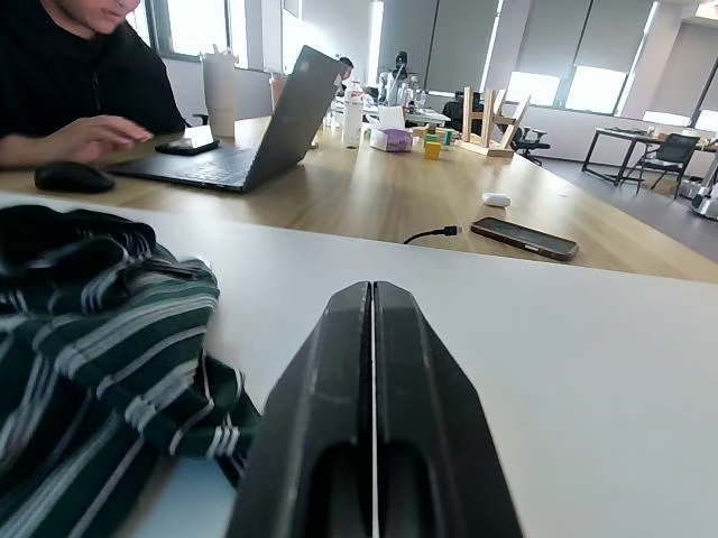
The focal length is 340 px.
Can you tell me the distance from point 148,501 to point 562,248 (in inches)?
20.61

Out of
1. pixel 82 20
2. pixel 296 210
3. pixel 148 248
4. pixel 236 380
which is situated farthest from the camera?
pixel 82 20

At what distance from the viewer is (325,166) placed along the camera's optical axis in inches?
31.93

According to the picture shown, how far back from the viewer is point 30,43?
24.87 inches

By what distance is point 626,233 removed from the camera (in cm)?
62.6

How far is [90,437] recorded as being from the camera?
0.149 m

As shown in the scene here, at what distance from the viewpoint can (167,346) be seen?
0.577 ft

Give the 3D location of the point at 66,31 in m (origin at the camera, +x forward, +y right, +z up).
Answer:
(0.667, -0.598, 0.507)

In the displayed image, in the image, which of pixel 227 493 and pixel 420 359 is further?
pixel 227 493

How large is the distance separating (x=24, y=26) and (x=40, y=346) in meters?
0.861

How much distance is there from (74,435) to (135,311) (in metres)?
0.062

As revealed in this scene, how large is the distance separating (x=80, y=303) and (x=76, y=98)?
32.36 inches

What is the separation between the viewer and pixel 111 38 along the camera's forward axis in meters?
0.743

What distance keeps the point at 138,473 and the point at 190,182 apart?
18.80 inches

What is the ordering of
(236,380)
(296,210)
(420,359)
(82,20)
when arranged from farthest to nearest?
(82,20)
(296,210)
(236,380)
(420,359)

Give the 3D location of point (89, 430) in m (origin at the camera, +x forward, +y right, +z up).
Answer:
(0.151, -0.121, -0.066)

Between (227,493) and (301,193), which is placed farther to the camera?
(301,193)

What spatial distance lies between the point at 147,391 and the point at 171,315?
0.161 ft

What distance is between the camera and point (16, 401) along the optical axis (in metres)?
0.142

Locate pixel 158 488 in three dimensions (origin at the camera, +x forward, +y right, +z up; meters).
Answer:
(0.147, -0.088, -0.089)

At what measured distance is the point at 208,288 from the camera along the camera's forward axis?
0.240 metres

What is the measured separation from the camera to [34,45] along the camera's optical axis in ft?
2.087
